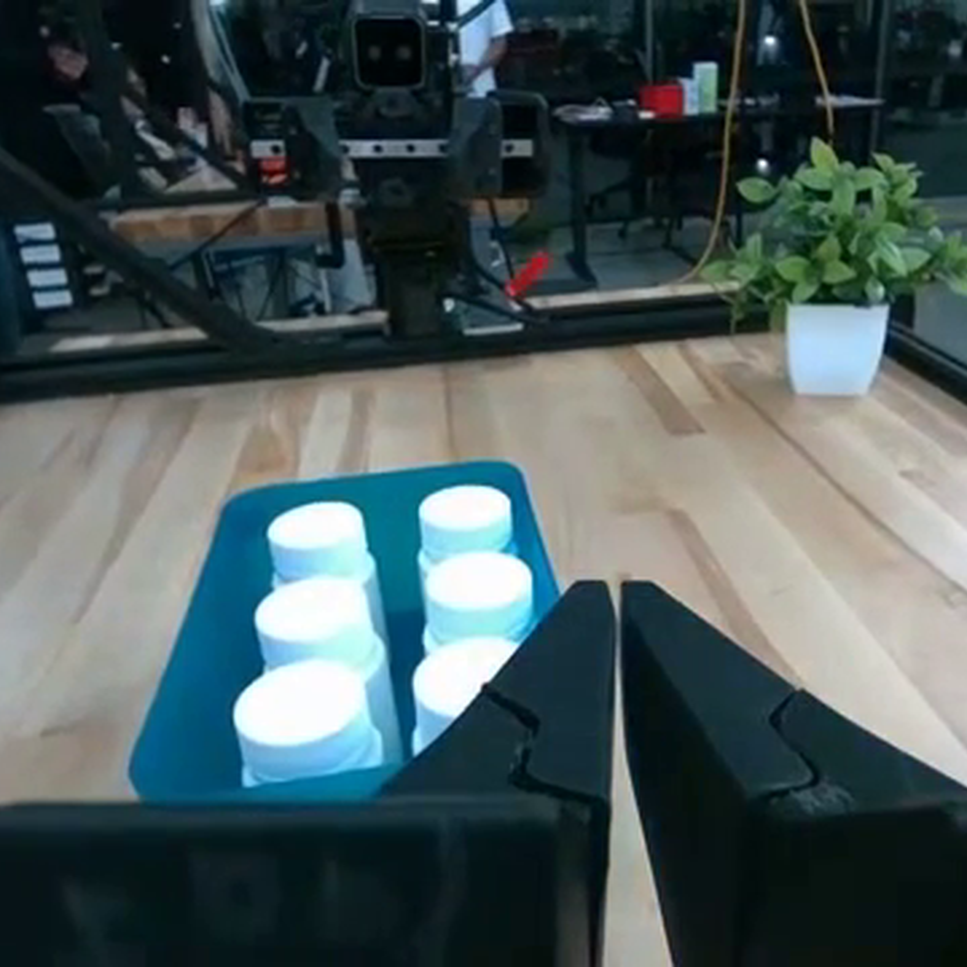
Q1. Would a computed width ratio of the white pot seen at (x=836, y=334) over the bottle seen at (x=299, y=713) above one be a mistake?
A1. No

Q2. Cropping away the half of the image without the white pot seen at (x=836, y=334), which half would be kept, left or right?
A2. Right

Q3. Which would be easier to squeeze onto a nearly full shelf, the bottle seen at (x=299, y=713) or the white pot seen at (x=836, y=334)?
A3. The bottle

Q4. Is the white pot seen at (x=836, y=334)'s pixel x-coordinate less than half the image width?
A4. No

